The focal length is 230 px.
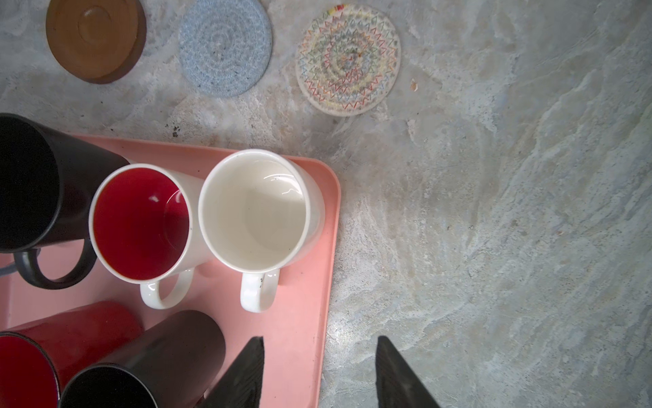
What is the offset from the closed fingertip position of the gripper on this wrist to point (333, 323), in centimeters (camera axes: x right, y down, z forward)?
(2.2, 5.4, 15.2)

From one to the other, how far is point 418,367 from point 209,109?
0.343 meters

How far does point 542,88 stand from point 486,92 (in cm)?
5.2

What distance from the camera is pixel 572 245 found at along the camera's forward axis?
22.6cm

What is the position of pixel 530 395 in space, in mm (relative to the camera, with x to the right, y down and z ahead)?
(221, 167, 232)

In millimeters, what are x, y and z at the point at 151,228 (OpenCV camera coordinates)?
(-165, 8, 231)

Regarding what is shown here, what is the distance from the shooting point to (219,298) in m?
0.253

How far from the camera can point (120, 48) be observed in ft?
0.816

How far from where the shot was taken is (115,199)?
0.187 meters

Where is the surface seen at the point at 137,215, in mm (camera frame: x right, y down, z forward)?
(-165, -4, 214)

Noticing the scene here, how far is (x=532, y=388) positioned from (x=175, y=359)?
346mm

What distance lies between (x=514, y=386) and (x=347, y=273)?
0.658 ft

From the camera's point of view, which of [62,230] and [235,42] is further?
[235,42]

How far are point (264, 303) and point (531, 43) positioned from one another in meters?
0.343

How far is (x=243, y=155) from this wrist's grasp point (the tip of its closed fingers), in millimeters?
123

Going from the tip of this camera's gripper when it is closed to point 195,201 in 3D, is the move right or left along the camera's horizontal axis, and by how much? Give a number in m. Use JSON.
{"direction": "left", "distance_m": 0.090}

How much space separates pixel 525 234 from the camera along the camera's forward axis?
0.752 feet

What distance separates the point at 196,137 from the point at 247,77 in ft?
0.272

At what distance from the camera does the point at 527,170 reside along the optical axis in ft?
0.749

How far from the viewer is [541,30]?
225 millimetres

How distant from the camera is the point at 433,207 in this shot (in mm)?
235

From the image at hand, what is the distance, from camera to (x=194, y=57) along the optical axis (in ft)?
0.809

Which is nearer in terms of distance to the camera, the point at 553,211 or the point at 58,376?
the point at 58,376

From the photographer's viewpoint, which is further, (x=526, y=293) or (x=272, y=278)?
(x=526, y=293)

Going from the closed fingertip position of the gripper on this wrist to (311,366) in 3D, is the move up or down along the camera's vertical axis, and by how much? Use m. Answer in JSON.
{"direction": "down", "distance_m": 0.096}
